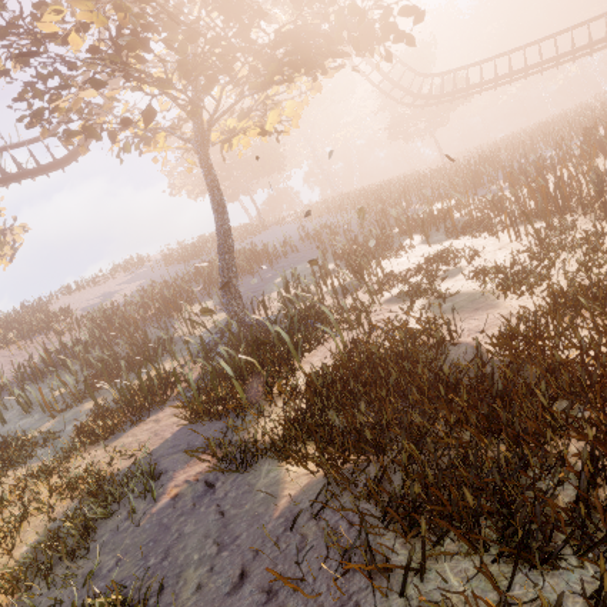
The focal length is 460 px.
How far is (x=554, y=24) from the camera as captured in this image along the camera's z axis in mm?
71662

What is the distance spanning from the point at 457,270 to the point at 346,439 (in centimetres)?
709

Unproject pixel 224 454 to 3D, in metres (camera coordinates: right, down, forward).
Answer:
(-1.10, 2.11, 6.43)

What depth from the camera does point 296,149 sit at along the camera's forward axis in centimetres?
5888

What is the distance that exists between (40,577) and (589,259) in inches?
373

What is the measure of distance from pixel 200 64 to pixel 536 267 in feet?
26.7

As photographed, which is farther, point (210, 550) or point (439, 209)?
point (439, 209)

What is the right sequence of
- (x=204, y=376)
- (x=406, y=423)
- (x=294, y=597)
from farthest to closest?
(x=204, y=376), (x=406, y=423), (x=294, y=597)

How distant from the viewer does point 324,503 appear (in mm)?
4696

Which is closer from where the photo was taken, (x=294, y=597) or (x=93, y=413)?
(x=294, y=597)

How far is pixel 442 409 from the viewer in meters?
5.64

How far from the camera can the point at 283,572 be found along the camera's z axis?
428cm

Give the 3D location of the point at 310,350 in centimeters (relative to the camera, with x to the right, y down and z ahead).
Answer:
(14, 101, 996)

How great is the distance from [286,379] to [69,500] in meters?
4.17

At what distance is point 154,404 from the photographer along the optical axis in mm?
10759

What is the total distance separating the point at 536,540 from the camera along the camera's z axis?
325 cm

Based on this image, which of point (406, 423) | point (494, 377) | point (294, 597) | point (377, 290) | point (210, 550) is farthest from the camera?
point (377, 290)

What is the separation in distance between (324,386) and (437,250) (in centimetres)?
741

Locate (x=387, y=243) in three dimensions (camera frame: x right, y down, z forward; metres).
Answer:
(3.10, -2.24, 16.95)

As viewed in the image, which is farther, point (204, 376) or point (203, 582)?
point (204, 376)

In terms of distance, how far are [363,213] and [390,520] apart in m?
9.28

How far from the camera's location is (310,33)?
9.37m

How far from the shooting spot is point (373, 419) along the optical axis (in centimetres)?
591
